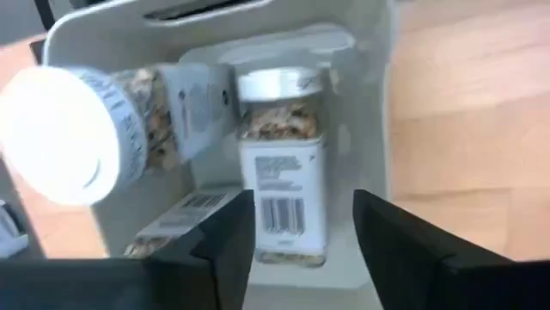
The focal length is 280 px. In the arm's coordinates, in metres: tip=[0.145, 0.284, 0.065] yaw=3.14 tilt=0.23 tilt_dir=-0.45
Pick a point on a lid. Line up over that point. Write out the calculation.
Lid: pixel (73, 130)
Going straight down, the gripper lands at: (309, 185)
Offset right in the picture ≈ -0.064 m
Offset up in the picture ≈ 0.033 m
Picture right, in the arm's axes = (cos(yaw), sin(yaw)) = (cos(3.14), sin(3.14)) = (-1.000, 0.002)
Picture up, in the arm's axes = (-sin(yaw), cos(yaw)) = (-0.002, -1.000)
Move = offset right * picture right + offset up * picture up = -0.064 * (-1.000, 0.002) + 0.033 * (-0.002, -1.000) = (0.064, -0.033) m
Target = tip + move = (0.145, 0.284) + (0.064, -0.033) = (0.209, 0.251) m
Distance to move = sqrt(0.064^2 + (-0.033)^2) = 0.072 m
Lined up already (within 0.02 m)? 0.072 >= 0.02, so no
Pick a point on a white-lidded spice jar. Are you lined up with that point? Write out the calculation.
White-lidded spice jar: pixel (281, 133)
Going straight down, the gripper lands at: (309, 185)
Offset right in the picture ≈ -0.014 m
Offset up in the picture ≈ 0.024 m
Picture right, in the arm's axes = (cos(yaw), sin(yaw)) = (cos(3.14), sin(3.14)) = (-1.000, 0.002)
Picture up, in the arm's axes = (-sin(yaw), cos(yaw)) = (-0.002, -1.000)
Move = offset right * picture right + offset up * picture up = -0.014 * (-1.000, 0.002) + 0.024 * (-0.002, -1.000) = (0.014, -0.024) m
Target = tip + move = (0.145, 0.284) + (0.014, -0.024) = (0.159, 0.260) m
Distance to move = sqrt(0.014^2 + (-0.024)^2) = 0.028 m
Lined up (within 0.02 m)? 0.028 >= 0.02, so no
